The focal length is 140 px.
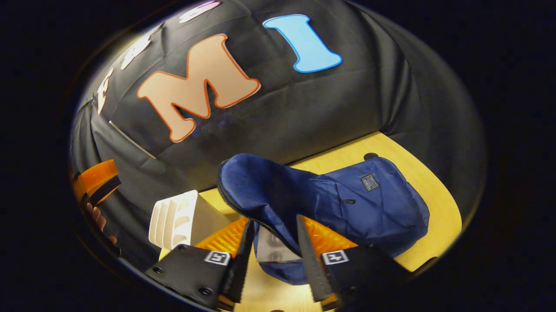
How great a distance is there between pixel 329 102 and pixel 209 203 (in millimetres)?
476

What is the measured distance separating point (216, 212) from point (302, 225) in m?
0.32

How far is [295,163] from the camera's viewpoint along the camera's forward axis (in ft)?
1.67

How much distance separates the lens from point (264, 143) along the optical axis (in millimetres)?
435

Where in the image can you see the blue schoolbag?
(369,203)

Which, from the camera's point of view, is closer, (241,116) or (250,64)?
(250,64)

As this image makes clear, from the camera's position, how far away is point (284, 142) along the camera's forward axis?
1.434 feet

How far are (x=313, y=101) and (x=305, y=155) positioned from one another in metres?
0.22

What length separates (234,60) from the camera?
250 millimetres

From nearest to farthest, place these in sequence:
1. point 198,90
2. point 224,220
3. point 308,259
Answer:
1. point 308,259
2. point 198,90
3. point 224,220

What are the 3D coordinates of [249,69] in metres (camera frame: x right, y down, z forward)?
(-0.073, -0.261, 0.275)

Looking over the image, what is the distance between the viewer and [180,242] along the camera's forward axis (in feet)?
0.71

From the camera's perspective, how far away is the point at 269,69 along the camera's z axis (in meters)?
0.28

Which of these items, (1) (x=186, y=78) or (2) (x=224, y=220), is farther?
(2) (x=224, y=220)

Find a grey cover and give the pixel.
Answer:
[276, 250]

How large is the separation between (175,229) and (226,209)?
0.24 meters

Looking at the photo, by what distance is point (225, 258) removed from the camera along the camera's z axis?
5.5 cm

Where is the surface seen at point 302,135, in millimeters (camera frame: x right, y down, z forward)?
(76, -87, 423)

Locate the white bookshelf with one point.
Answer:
(173,216)

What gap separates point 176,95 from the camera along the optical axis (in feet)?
0.89
